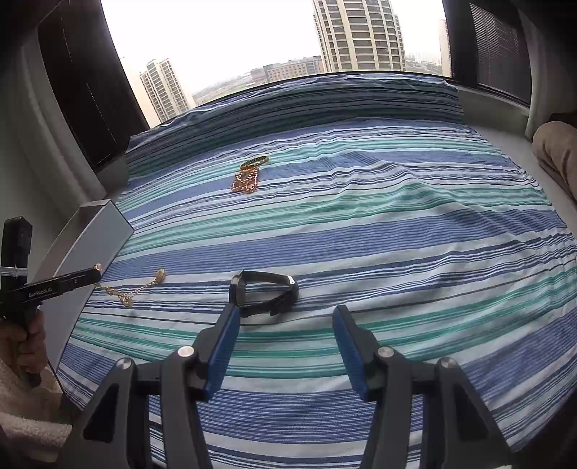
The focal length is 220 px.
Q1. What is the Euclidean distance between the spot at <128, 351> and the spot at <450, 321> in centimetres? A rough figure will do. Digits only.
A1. 40

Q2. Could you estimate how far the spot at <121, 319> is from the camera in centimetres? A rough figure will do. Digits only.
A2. 27

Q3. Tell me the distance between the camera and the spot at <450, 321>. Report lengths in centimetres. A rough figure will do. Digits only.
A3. 17

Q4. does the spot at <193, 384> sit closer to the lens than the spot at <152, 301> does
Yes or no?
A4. yes

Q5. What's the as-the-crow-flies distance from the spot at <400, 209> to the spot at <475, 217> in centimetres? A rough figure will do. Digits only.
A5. 13

